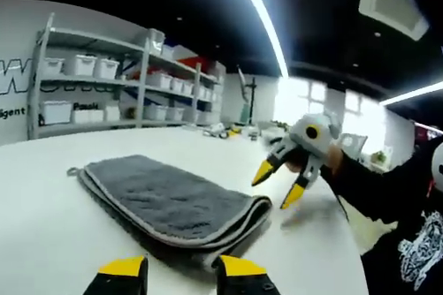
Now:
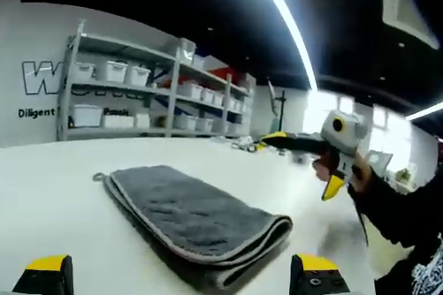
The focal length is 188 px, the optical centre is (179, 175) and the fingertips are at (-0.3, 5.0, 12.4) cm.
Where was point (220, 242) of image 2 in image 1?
[203, 225]
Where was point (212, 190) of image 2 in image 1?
[189, 176]
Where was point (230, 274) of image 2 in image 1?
[216, 255]
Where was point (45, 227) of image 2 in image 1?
[25, 226]
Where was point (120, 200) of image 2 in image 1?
[97, 193]
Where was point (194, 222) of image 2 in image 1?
[173, 207]
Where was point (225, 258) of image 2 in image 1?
[209, 240]
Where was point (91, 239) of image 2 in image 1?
[71, 234]
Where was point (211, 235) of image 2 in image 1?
[193, 219]
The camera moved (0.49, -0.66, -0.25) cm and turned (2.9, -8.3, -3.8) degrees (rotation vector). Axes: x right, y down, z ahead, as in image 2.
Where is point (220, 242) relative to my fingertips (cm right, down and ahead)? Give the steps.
Match in image 1: (203, 225)
Lens distortion: small
Without the rotation = (203, 225) rotated by (-2.9, 8.3, 3.8) degrees = (228, 239)
Disparity in x = 228 - 220 = 8 px, too small to triangulate
Depth by eye ≈ 19.5 cm
Right of the camera ≈ 4.6 cm
Down from the camera ≈ 7.4 cm
Offset = (right, down, depth) - fingertips = (4.6, 7.4, 19.5) - (-0.3, 5.0, 12.4) = (4.9, 2.4, 7.1) cm
Would the fingertips close on that exact spot? no
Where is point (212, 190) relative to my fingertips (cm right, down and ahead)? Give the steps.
Match in image 1: (189, 176)
Lens distortion: small
Without the rotation = (189, 176) rotated by (-2.9, 8.3, 3.8) degrees = (216, 187)
Disparity in x = 216 - 212 = 4 px, too small to triangulate
Depth by eye ≈ 35.8 cm
Right of the camera = (x - centre x) · depth / focal length = (212 - 179) · 35.8 / 188 = 6.3 cm
Down from the camera = (y - centre y) · depth / focal length = (190 - 175) · 35.8 / 188 = 2.9 cm
Offset = (right, down, depth) - fingertips = (6.3, 2.9, 35.8) - (-0.3, 5.0, 12.4) = (6.6, -2.1, 23.4) cm
Would the fingertips close on that exact spot? no
